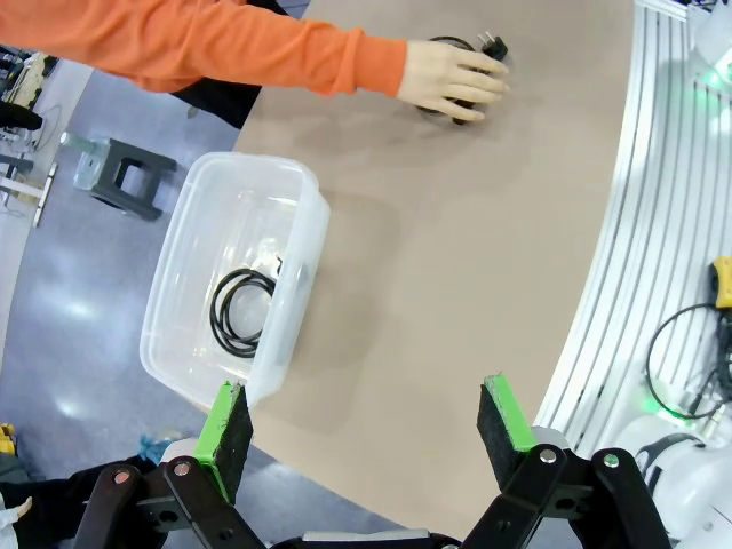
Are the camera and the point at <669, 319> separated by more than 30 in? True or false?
False.
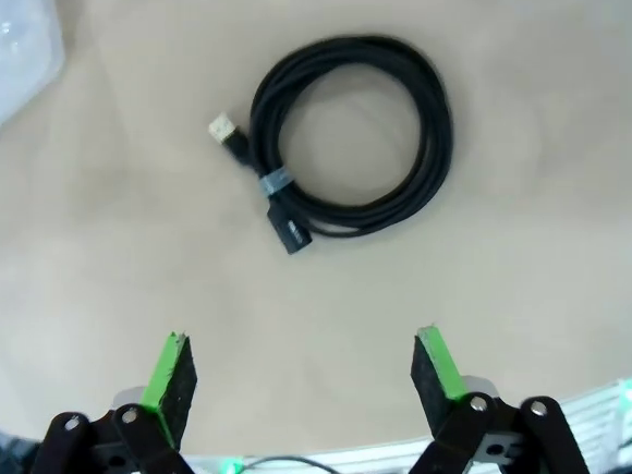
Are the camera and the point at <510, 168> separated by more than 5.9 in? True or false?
True.
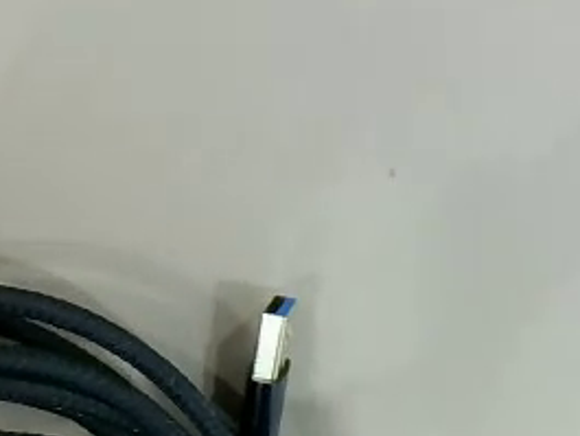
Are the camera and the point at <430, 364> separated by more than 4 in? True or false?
True.
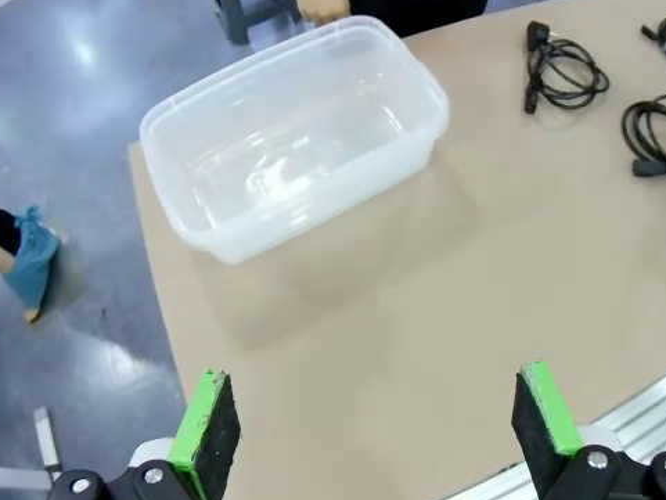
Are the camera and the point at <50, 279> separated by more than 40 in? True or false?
True.
